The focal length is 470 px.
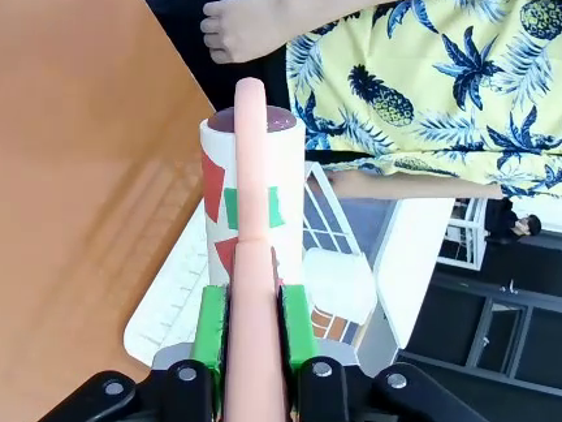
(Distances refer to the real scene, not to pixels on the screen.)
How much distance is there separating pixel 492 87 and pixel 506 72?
1.09 inches

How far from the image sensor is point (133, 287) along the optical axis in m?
0.54

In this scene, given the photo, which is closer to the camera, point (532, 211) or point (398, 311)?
point (398, 311)

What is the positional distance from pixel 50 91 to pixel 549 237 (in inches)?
230.15

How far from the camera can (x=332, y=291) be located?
2.529 ft

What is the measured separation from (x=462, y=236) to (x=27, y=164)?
15.453 ft

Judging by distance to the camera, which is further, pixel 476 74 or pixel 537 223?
pixel 537 223

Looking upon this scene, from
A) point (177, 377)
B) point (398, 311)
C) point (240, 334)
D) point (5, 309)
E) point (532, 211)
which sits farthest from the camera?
point (532, 211)

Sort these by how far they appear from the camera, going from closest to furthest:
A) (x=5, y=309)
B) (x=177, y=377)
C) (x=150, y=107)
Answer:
1. (x=177, y=377)
2. (x=5, y=309)
3. (x=150, y=107)

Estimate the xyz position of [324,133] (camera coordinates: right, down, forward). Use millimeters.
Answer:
(65, -114, 693)

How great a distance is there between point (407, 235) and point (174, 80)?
0.96 meters

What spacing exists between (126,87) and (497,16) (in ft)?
1.47

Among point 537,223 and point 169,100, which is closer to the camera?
point 169,100

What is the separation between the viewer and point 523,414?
158.14 inches

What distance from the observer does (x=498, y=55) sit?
517mm

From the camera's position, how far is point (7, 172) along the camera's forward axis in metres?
0.38

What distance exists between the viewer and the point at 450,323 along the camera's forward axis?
5.13 metres

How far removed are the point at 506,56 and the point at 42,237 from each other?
56.2cm

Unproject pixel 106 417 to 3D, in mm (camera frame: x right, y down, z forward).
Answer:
(-38, 47, 94)

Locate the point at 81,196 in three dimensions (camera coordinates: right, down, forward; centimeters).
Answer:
(-20.5, -1.4, 45.5)

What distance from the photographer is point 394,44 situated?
0.57m

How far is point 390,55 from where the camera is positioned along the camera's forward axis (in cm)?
58.1

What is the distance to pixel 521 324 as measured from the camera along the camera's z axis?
4662 mm
